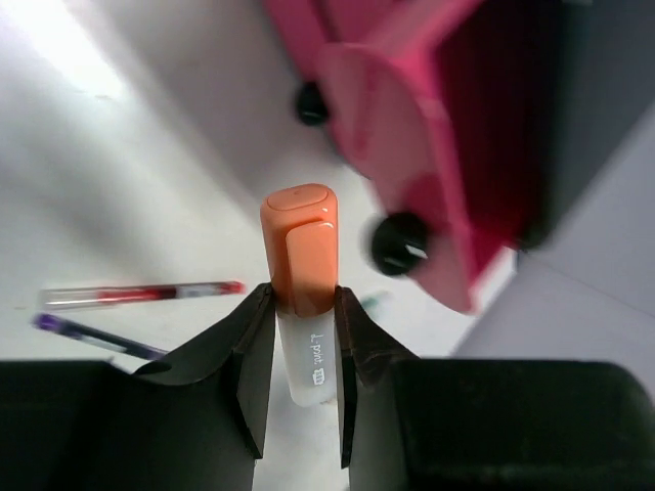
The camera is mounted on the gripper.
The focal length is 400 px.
I want to know how far the round black knob located at [399, 244] is from the camera.
Answer:
0.173 m
I want to know how far the red pen is from the camera.
Answer:
0.251 m
What gripper opening do I need for the round black knob located at [399, 244]?
Answer:
0.024 m
How far is the round black knob located at [399, 244] to the red pen located at [69, 299]?
Answer:
0.210 m
